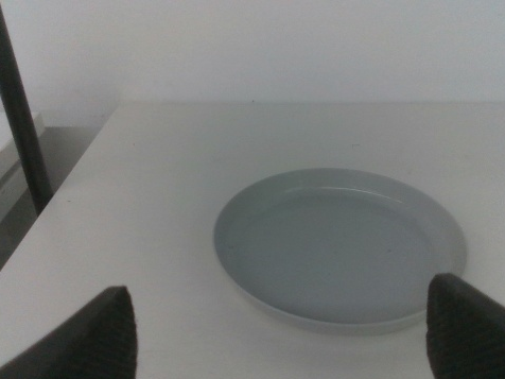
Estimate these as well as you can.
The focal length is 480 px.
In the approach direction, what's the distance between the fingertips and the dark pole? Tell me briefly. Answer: Looks like 296 millimeters.
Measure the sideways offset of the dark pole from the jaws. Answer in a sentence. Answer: That's 210 millimeters left.
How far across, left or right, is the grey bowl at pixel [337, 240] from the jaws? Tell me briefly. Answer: Looks like 51 millimeters right.
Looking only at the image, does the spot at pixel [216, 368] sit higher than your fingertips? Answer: No.
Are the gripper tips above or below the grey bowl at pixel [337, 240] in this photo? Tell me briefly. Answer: In the photo, the gripper tips are below the grey bowl at pixel [337, 240].
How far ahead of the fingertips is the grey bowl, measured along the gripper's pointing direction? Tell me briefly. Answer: The grey bowl: 246 millimeters.
